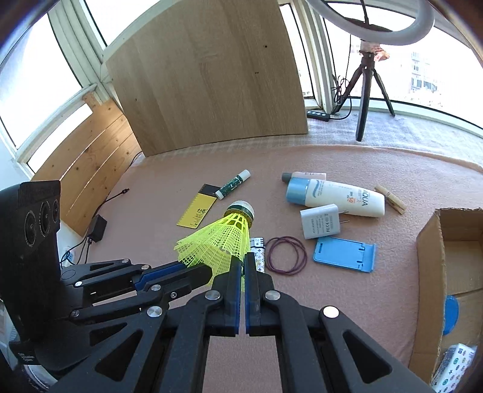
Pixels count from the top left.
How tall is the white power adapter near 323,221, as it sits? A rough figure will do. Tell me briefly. Its top is 4 cm up.
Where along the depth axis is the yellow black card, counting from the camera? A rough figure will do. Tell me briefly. Estimated at 34 cm.
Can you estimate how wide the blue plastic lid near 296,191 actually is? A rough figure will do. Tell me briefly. Close to 3 cm.
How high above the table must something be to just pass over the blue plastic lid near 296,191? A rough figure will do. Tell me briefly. It reaches 3 cm.
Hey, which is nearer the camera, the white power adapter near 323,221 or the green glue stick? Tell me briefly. The white power adapter, by the look of it.
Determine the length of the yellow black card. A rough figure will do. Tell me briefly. Somewhere around 10 cm.
